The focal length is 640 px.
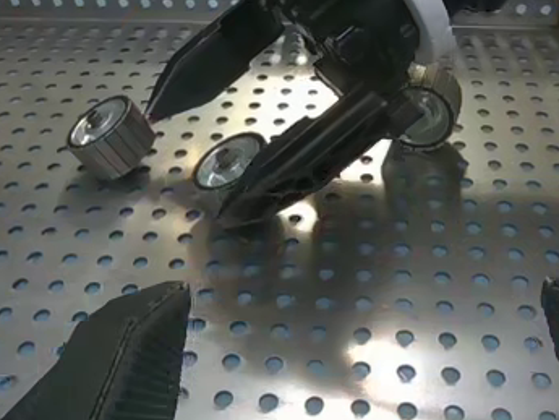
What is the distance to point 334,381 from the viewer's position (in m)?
0.210

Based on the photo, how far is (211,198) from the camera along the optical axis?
0.942ft

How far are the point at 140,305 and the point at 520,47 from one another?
0.350m

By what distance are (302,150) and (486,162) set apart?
10.9cm

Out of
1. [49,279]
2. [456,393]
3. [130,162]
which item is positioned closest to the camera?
[456,393]

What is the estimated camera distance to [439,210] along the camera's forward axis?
10.78 inches

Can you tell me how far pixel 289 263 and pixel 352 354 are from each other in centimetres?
5.0

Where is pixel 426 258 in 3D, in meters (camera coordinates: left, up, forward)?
(-0.059, -0.020, 0.251)

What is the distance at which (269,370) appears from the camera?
0.215m

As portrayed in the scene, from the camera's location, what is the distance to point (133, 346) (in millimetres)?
78

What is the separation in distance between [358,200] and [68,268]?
0.410 ft

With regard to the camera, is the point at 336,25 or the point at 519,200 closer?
the point at 336,25

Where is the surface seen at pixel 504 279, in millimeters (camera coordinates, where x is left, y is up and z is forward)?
(-87, -27, 241)

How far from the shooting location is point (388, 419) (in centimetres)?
19.8

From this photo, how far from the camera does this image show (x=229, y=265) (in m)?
0.255

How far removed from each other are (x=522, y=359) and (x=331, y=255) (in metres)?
0.083

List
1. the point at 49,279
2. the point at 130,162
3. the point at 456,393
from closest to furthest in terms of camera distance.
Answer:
1. the point at 456,393
2. the point at 49,279
3. the point at 130,162

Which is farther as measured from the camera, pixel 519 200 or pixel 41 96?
pixel 41 96

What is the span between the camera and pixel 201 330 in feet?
0.756

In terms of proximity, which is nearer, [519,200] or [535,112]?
[519,200]

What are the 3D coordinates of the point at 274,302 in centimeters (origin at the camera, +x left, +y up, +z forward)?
(0.2, -3.5, 23.9)

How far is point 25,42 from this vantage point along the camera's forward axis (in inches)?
16.23

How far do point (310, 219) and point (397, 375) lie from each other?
8.5 cm
